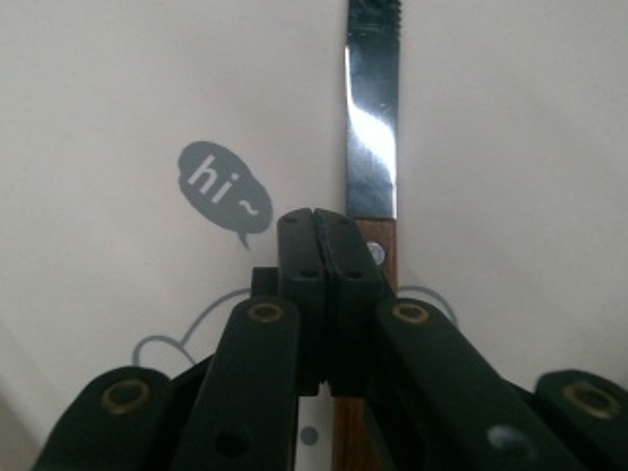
1. Report the point-to-point distance between the knife @ (x=371, y=148) and point (x=432, y=53).
0.034 meters
2. Report the depth value at the knife @ (x=371, y=148).
0.120 meters
3. What is the depth value of point (x=36, y=203)?
0.113 meters
4. In this picture, how far from the camera is point (x=432, y=53)?
0.126 meters
5. How far is point (x=46, y=342) from where the picture was taken?
0.107 meters
6. Looking at this photo, what's the depth of point (x=597, y=320)?
0.115 meters
7. Camera distance of point (x=97, y=256)?
0.111 meters
